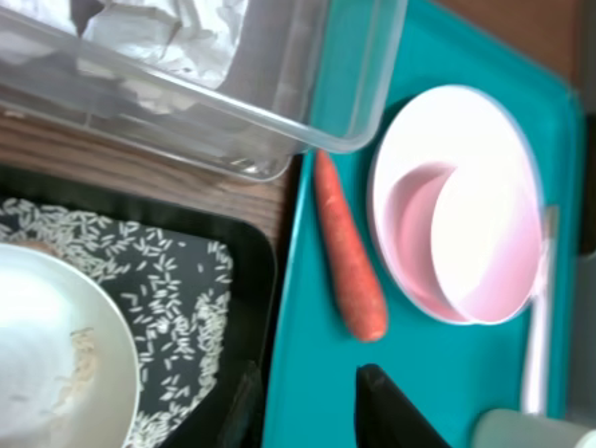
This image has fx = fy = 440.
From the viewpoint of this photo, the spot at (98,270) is 0.234m away.
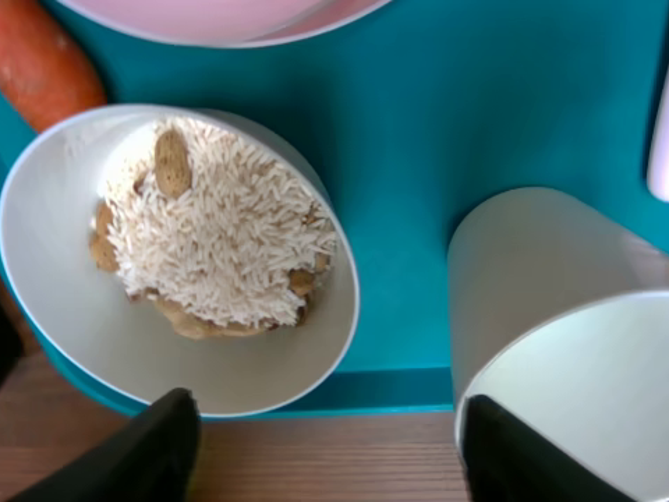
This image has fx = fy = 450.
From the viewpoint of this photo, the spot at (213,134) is 0.159m away.
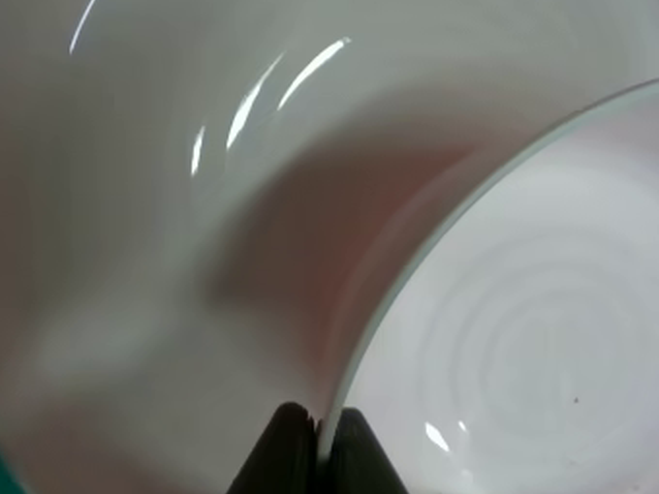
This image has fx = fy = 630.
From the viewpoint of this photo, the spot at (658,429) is 0.136m away.
